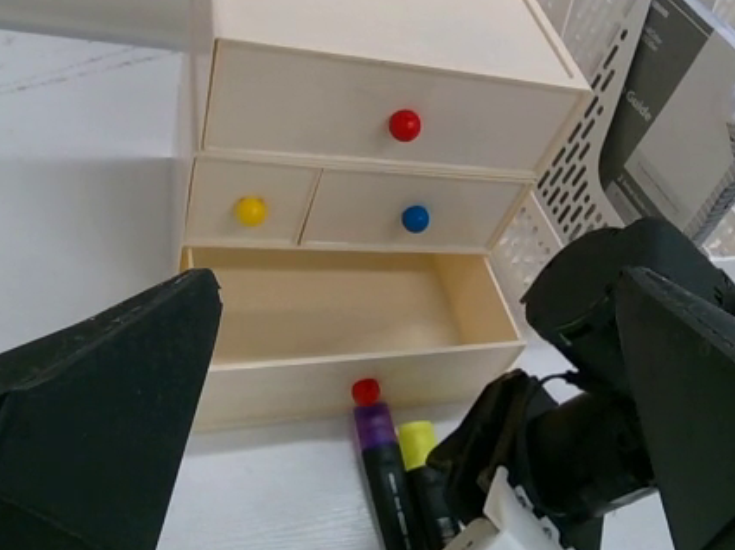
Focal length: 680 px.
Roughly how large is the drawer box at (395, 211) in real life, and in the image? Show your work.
Actual span ≈ 14.2 cm
Endpoints: (311, 208), (505, 216)
Span in pixels = sqrt((505 - 311)^2 + (216 - 208)^2) = 194 px
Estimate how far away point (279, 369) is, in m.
0.407
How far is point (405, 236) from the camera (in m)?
0.486
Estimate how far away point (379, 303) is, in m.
0.554
